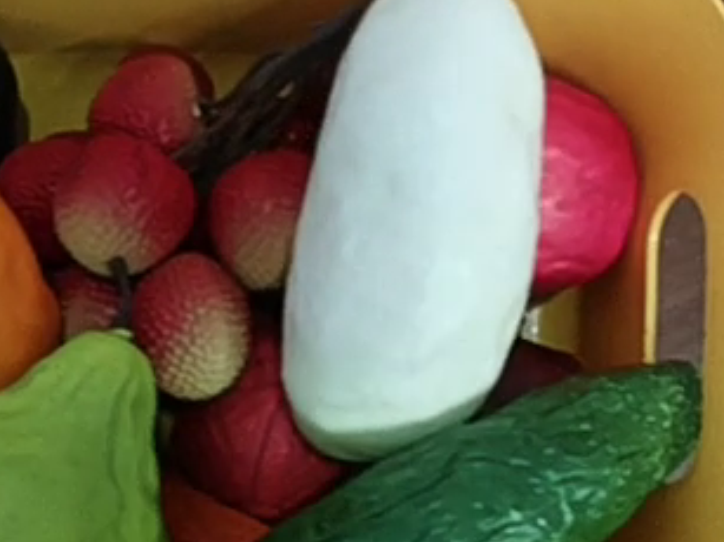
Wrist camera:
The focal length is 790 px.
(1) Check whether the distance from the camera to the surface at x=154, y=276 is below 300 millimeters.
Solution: yes
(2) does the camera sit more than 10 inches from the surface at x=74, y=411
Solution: no
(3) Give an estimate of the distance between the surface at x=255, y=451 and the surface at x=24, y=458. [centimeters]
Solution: 7.0 centimeters
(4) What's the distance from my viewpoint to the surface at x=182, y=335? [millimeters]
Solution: 201 millimeters
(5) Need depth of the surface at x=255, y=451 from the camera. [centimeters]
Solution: 21.2 centimeters
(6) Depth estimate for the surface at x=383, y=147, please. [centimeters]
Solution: 17.7 centimeters
